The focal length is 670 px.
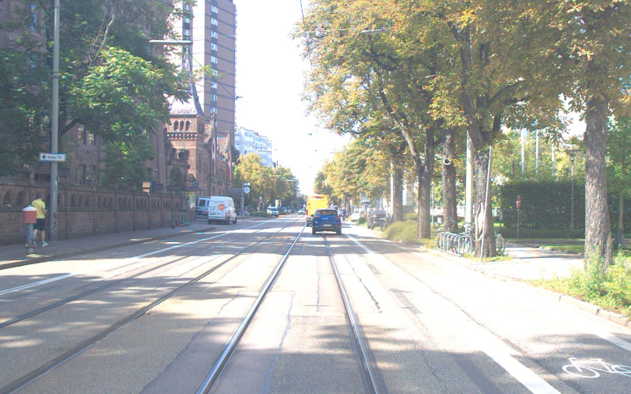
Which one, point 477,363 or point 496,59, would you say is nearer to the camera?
point 477,363

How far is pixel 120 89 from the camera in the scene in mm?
35173

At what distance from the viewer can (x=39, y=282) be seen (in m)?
13.7

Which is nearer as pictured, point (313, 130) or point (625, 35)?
point (625, 35)

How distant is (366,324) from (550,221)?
29.1m

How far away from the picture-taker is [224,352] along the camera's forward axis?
277 inches

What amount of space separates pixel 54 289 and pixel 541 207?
28.6 meters

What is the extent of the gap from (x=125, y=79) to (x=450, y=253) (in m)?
18.9

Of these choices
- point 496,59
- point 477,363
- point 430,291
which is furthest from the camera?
point 496,59

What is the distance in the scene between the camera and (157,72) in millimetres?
34441

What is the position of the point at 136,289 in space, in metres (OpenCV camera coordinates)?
(-3.28, 1.62, 12.28)

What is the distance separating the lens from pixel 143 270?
52.5 ft

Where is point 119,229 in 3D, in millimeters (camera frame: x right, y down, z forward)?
(-10312, 1633, 35437)

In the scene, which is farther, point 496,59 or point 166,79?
point 166,79

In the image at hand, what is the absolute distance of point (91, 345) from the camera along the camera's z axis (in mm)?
7348

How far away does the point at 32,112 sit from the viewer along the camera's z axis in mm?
30867

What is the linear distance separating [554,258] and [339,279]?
9430 mm

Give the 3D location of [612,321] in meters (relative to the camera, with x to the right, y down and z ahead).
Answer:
(4.36, 1.74, 9.72)

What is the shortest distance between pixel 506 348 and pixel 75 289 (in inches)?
319

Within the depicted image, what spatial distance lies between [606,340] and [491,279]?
24.0ft

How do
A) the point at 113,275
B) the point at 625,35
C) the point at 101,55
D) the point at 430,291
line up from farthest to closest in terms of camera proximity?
the point at 101,55 > the point at 113,275 > the point at 430,291 > the point at 625,35

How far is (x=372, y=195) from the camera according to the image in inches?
2462

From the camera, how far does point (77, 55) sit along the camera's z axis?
111 ft
